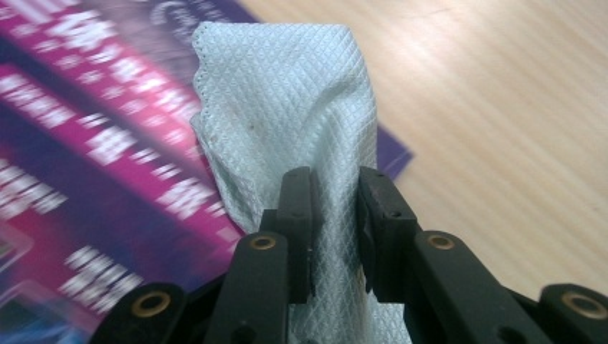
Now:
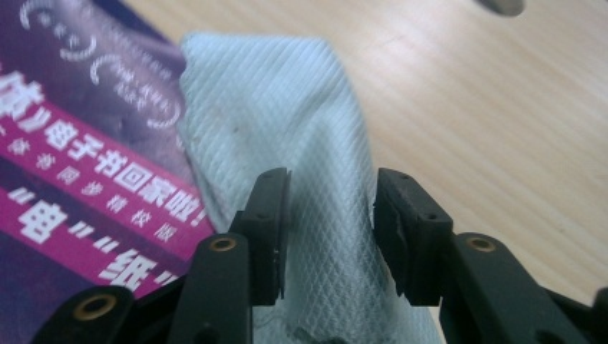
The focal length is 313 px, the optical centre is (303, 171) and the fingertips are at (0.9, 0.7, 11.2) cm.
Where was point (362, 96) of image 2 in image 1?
[404, 65]
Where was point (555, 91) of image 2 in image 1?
[599, 74]
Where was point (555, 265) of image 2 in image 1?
[588, 241]
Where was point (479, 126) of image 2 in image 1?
[520, 102]
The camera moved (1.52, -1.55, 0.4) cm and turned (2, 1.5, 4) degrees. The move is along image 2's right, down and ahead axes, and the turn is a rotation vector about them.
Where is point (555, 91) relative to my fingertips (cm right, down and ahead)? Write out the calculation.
Match in image 1: (599, 74)
Lens distortion: small
With the camera's turn undone = (599, 74) rotated by (-2, -1.5, -4) degrees = (574, 69)
Parallax in y = 69 − 91 = -22 px
Pixels from centre = 69 − 171 = -102 px
Depth = (focal length × move down − pixels from centre × move ahead) ÷ parallax = (313 × (-1.55) − (-102) × 0.4) ÷ (-22) = (-485.15 − (-40.8)) ÷ (-22) = -444.35 ÷ (-22) = 20.2 cm
Right of the camera ≈ 16.5 cm
Down from the camera ≈ -5.3 cm
Offset = (right, down, depth) − fingertips = (16.5, -5.3, 20.2) − (0.9, 0.7, 11.2) = (15.6, -6.0, 9.0) cm
Between the fingers? no
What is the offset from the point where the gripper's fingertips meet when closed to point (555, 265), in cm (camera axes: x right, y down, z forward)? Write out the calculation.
Match in image 1: (588, 241)
Lens distortion: small
With the camera's turn undone = (588, 241) rotated by (-2, -1.5, -4) degrees = (580, 231)
Parallax in y = 231 − 265 = -34 px
Pixels from centre = 231 − 171 = 60 px
Depth = (focal length × move down − pixels from centre × move ahead) ÷ parallax = (313 × (-1.55) − 60 × 0.4) ÷ (-34) = (-485.15 − 24) ÷ (-34) = -509.15 ÷ (-34) = 15.0 cm
Right of the camera ≈ 12.2 cm
Down from the camera ≈ 4.6 cm
Offset = (right, down, depth) − fingertips = (12.2, 4.6, 15.0) − (0.9, 0.7, 11.2) = (11.3, 3.9, 3.8) cm
Between the fingers? no
